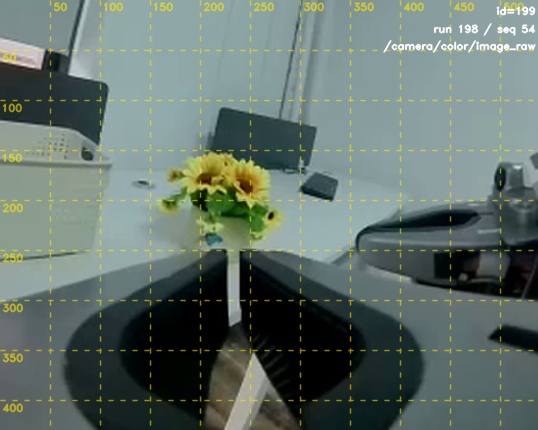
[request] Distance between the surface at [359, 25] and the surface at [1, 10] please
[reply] Roughly 5.8 feet
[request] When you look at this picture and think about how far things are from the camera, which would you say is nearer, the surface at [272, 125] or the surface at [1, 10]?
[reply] The surface at [1, 10]
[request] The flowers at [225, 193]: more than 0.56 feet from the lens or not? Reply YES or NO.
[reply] YES
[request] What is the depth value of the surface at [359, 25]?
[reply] Roughly 4.7 feet
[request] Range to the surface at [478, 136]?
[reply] Roughly 4.3 feet
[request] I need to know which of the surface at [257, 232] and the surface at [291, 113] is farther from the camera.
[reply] The surface at [291, 113]
